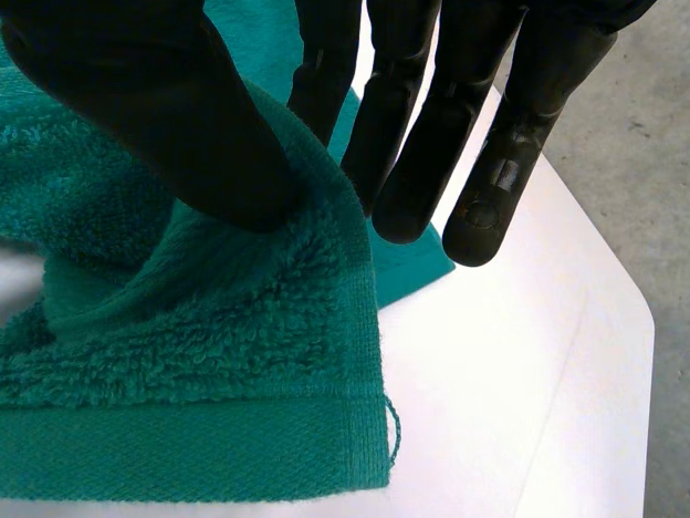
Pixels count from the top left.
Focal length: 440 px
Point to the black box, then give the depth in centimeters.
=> I can't spot any black box.
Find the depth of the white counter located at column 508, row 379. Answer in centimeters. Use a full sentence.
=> The depth of the white counter located at column 508, row 379 is 30.7 cm.
